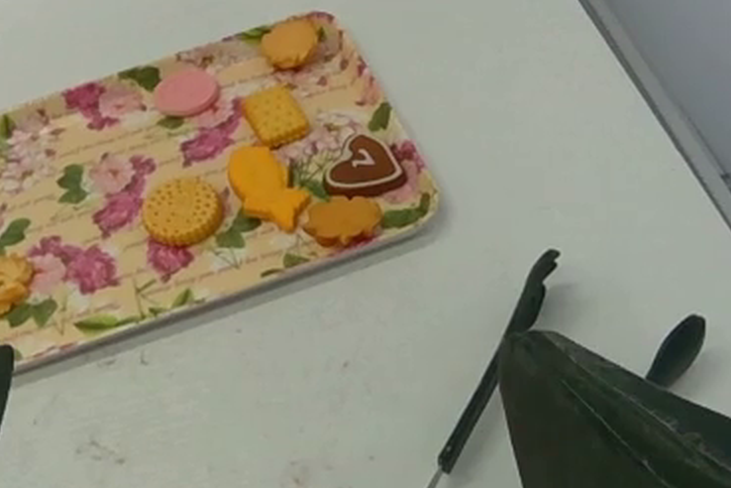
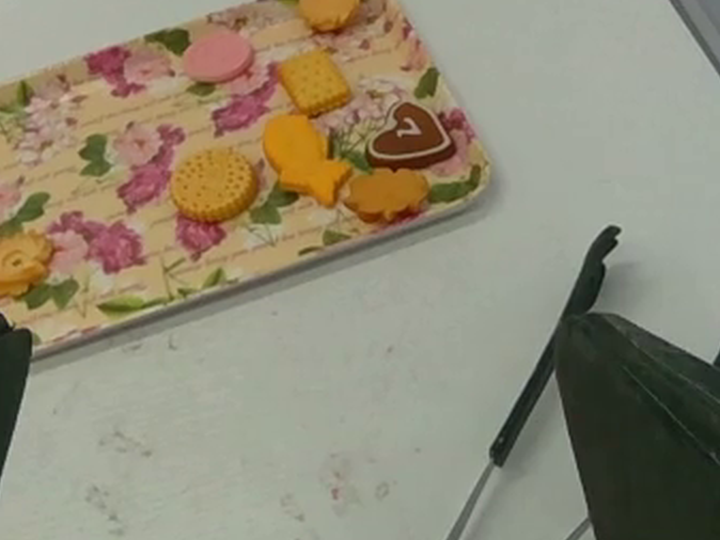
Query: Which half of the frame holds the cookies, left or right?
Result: left
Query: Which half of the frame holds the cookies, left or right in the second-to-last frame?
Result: left
